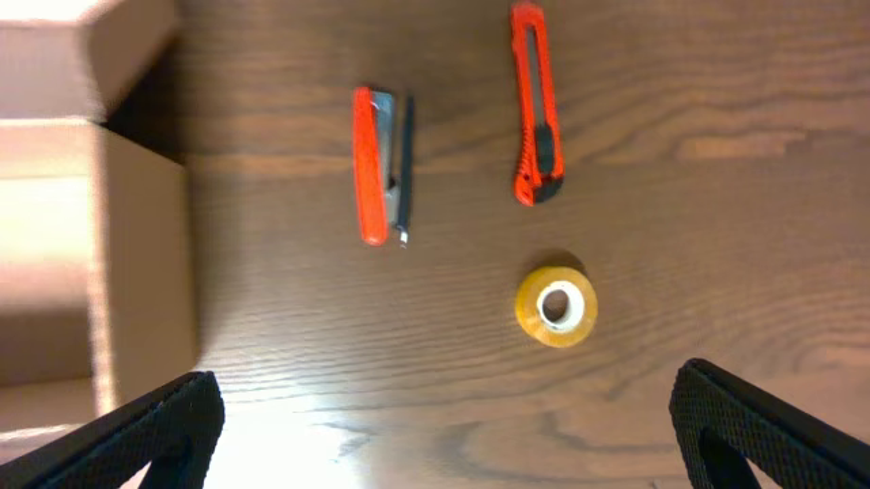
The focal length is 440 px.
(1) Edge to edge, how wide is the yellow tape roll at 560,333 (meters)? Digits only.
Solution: 0.058
